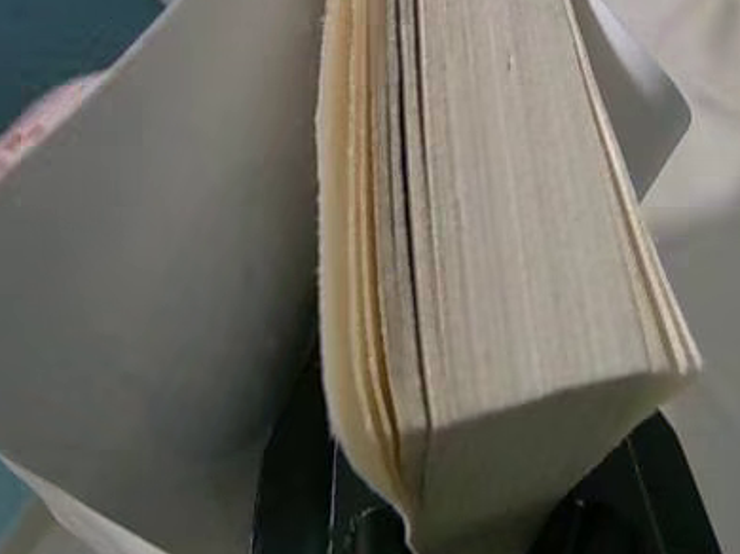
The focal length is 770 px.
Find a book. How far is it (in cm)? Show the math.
Location: (109, 317)
Opposite edges: (158, 20), (622, 435)
Size in pixels = √((622 − 158)² + (435 − 20)²) = 623 px
True size ≈ 5.7 cm
Distance from the camera = focal length × true size ÷ size in pixels = 770 × 5.7 ÷ 623 = 7.0 cm
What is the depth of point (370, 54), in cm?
7.0
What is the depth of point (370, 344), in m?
0.058
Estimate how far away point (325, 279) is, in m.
0.061
